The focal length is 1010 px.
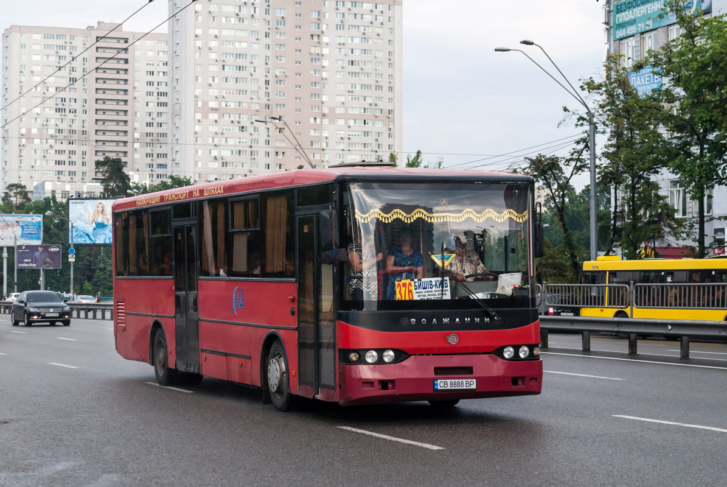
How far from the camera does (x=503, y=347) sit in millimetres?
10547

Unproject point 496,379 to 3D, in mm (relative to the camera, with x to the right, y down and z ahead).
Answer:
(1377, 1412, 10461)

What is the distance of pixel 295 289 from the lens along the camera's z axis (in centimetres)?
1141

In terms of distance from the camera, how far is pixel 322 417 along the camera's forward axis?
11258mm

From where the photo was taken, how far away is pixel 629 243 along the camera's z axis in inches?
1655

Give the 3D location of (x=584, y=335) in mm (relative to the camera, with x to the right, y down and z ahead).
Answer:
(4974, 2070, 22625)

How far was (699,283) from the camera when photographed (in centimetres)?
2856

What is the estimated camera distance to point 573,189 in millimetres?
50719

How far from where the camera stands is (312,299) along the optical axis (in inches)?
433

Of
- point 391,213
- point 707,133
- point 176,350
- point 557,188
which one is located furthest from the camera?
point 557,188

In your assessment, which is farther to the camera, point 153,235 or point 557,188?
point 557,188

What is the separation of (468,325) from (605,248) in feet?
139

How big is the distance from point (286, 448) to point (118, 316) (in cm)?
915

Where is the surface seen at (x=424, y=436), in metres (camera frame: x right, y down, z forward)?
(0.59, 1.87, 9.79)

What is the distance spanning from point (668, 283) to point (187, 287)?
18.0 meters

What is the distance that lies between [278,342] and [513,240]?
3.08 metres

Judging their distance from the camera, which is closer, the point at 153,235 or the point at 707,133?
the point at 153,235

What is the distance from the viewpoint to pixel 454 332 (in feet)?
34.1

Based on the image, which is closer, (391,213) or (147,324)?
(391,213)

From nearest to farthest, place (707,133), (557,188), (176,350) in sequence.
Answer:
(176,350)
(707,133)
(557,188)

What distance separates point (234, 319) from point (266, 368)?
1.06m

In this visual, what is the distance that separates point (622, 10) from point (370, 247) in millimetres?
48890

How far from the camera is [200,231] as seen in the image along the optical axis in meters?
14.0
